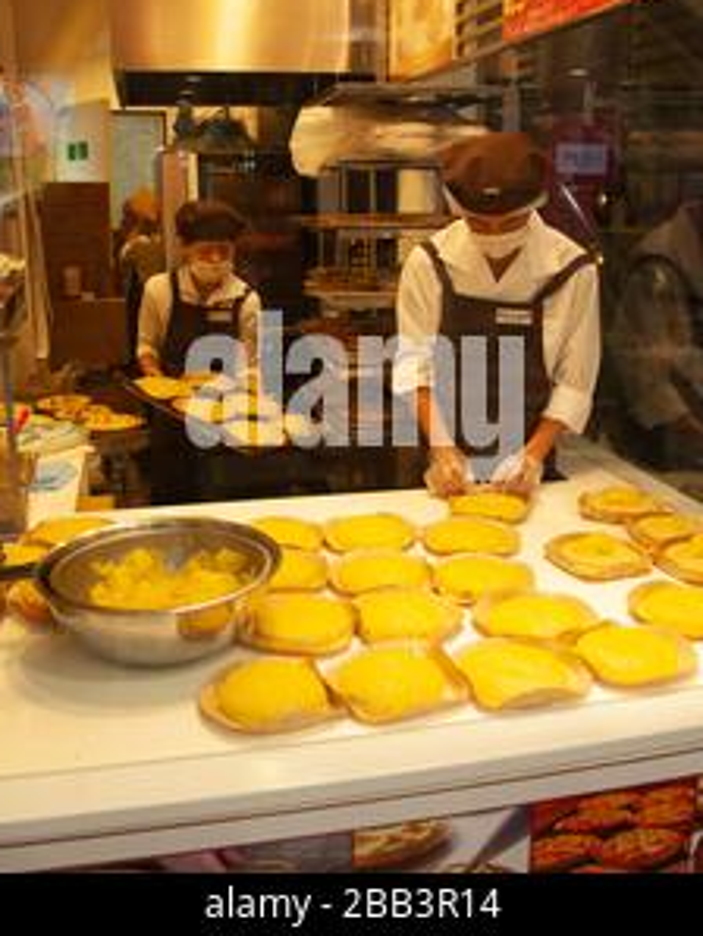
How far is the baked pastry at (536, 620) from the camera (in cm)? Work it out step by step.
Edges: (472, 609), (600, 623)
Actual span: about 19.8 cm
Span in the image = sqrt((600 - 472)^2 + (623 - 609)^2) = 129 px
Focal length: about 920 px
Depth = focal length * actual span / span in the image = 920 * 19.8 / 129 = 141.2 cm
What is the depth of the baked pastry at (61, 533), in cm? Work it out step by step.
Edges: (27, 544), (99, 515)
Actual span: about 14.8 cm
Span in the image = sqrt((99 - 27)^2 + (544 - 515)^2) = 78 px
Depth = focal length * actual span / span in the image = 920 * 14.8 / 78 = 174.6 cm
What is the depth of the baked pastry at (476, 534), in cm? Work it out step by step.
Edges: (420, 536), (519, 537)
Actual span: about 18.6 cm
Span in the image = sqrt((519 - 420)^2 + (537 - 536)^2) = 99 px
Depth = focal length * actual span / span in the image = 920 * 18.6 / 99 = 172.8 cm
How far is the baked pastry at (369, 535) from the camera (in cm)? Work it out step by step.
Edges: (323, 533), (416, 530)
Actual span: about 17.7 cm
Span in the image = sqrt((416 - 323)^2 + (533 - 530)^2) = 93 px
Depth = focal length * actual span / span in the image = 920 * 17.7 / 93 = 175.1 cm
